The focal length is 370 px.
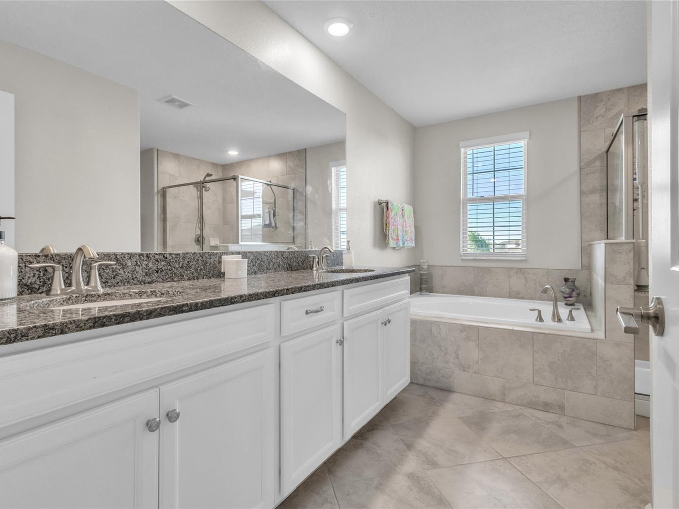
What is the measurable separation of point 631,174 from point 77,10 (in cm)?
342

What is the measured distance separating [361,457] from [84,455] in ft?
4.76

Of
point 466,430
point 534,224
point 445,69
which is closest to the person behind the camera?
point 466,430

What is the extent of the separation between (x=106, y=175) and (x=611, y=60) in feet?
11.3

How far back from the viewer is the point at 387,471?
1.81 m

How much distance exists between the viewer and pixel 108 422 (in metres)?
0.83

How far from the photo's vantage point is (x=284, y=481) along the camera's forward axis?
1.35 metres

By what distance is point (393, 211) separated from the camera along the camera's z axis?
139 inches

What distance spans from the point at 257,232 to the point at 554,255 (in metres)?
2.94

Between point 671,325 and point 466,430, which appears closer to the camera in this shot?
point 671,325

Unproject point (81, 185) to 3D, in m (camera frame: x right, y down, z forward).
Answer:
(-0.92, -0.25, 1.31)

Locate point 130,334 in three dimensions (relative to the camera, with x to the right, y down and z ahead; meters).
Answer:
(-0.50, 0.19, 0.88)

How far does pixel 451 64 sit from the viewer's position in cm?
285

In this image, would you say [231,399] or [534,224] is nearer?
[231,399]

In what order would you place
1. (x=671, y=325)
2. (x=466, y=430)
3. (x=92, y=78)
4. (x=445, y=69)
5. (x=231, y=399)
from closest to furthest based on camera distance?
(x=671, y=325), (x=231, y=399), (x=92, y=78), (x=466, y=430), (x=445, y=69)

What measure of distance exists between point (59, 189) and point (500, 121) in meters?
3.83

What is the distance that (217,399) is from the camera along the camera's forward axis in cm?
110

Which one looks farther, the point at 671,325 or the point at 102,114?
the point at 102,114

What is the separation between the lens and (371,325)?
6.49 feet

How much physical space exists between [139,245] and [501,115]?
3.67 metres

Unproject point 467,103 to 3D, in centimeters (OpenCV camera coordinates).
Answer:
(124, -147, 359)

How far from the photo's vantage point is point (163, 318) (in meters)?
0.96

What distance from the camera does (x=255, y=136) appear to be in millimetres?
2112
